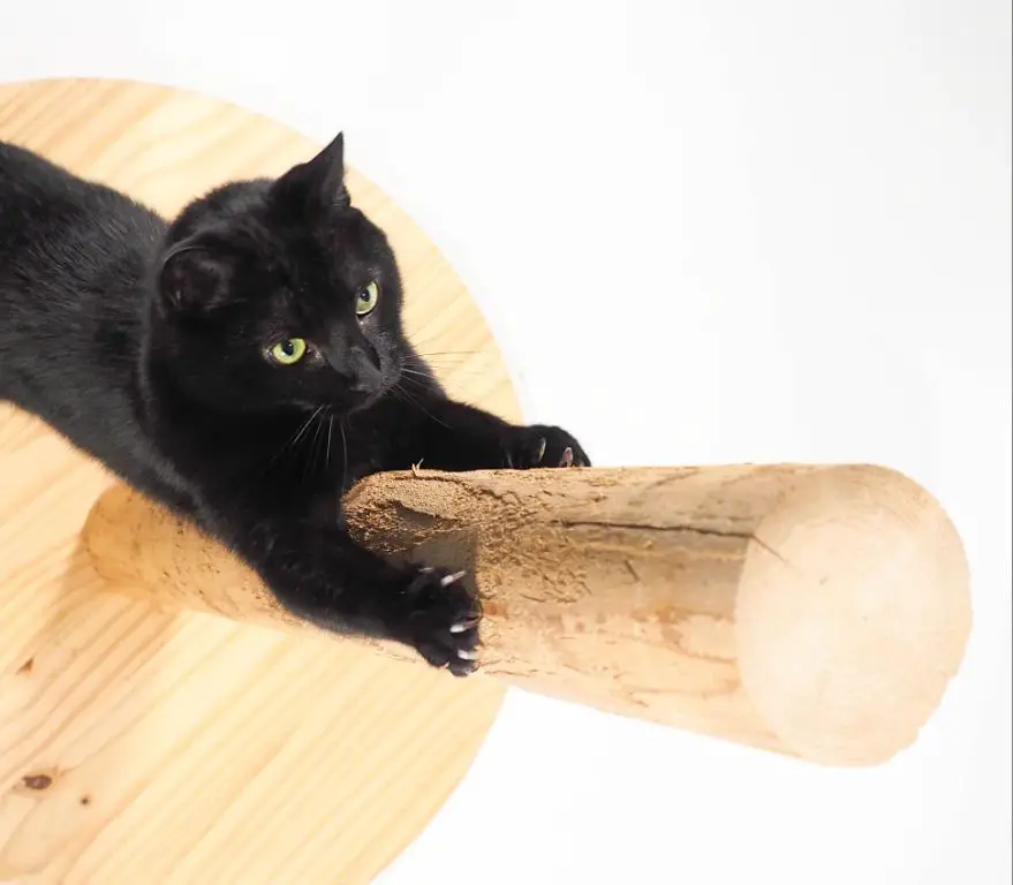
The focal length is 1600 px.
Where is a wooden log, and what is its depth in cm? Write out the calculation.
Position in the image: (652, 589)
Edges: (85, 534), (964, 623)
Span in pixels = sqrt((964 - 85)^2 + (623 - 534)^2) = 883 px
Physical span ≈ 34.0 cm
Depth = focal length * physical span / span in pixels = 1600 * 34.0 / 883 = 61.6 cm
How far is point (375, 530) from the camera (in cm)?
76.8
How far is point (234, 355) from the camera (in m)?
0.793
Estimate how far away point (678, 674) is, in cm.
61.7
